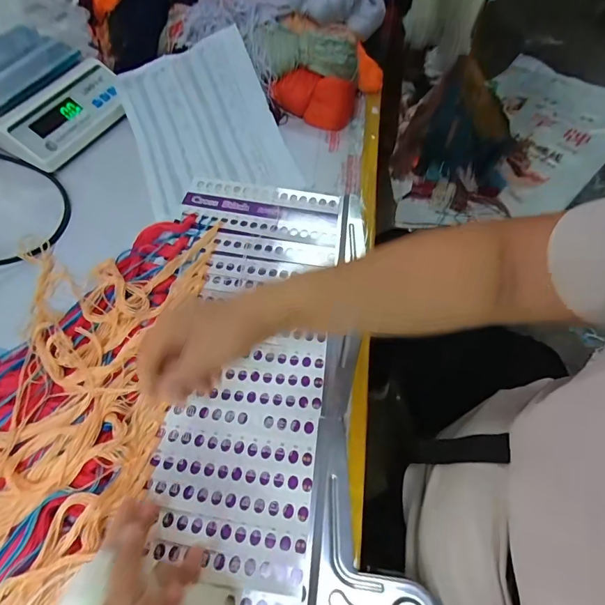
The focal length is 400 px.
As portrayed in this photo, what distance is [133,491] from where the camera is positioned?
1.190ft

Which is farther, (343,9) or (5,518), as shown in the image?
(343,9)

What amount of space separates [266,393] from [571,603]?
0.279 m

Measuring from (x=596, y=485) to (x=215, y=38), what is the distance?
2.250 ft

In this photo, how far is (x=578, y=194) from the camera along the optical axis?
1274mm

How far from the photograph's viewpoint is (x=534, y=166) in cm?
131.1

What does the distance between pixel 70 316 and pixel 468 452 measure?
1.427 feet

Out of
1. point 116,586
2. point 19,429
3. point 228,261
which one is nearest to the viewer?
point 116,586

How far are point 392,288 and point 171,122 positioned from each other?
46.9 centimetres

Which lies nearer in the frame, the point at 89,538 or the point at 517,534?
the point at 517,534

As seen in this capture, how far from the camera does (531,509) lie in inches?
10.47

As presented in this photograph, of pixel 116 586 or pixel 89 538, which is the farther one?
pixel 89 538

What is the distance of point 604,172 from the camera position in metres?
1.288

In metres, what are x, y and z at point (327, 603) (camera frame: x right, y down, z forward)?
(0.021, 0.245, 0.321)

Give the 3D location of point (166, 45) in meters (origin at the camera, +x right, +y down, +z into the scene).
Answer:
(-0.216, -0.408, 0.627)

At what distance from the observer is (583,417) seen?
243 millimetres

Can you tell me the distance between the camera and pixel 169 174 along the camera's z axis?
567 millimetres

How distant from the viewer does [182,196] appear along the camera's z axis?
0.552 meters

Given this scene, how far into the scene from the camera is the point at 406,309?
1.068ft

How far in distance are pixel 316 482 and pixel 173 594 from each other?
5.74 inches

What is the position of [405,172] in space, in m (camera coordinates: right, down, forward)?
(0.361, -0.456, 1.385)

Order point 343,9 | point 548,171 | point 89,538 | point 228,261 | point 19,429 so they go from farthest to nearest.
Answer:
point 548,171
point 343,9
point 228,261
point 19,429
point 89,538

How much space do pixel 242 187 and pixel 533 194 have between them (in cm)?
109.7
